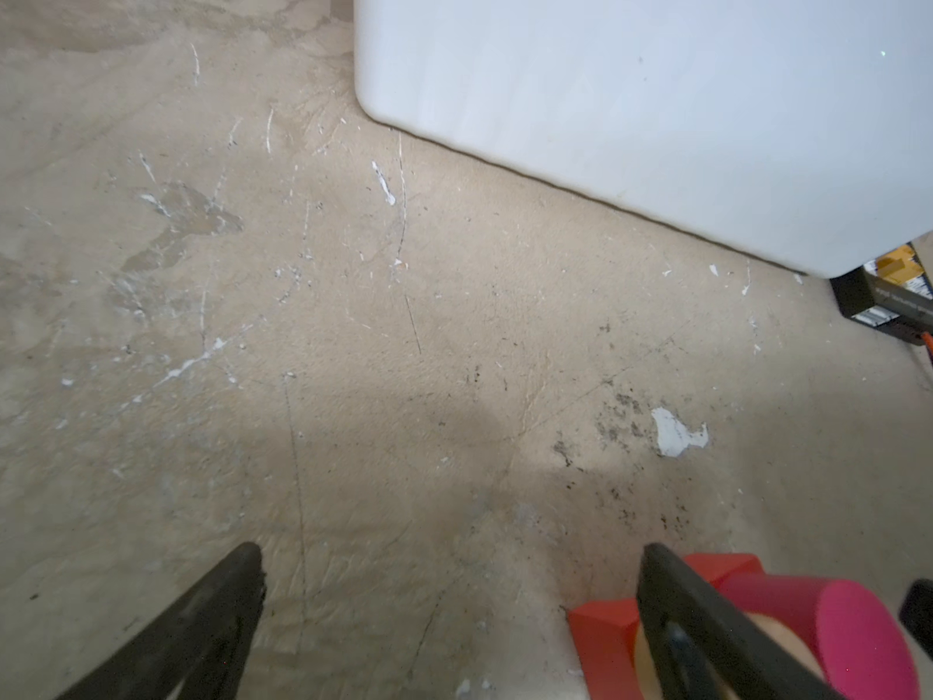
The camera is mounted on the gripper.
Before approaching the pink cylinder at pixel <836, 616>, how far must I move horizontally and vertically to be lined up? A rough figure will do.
Roughly 94 mm right and 10 mm down.
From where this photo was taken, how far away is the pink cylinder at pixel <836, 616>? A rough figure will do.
Looks like 95 mm.
